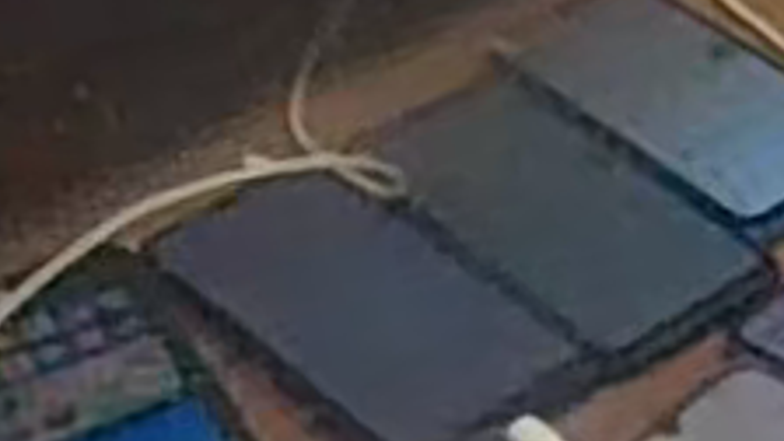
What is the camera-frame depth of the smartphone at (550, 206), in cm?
76.0
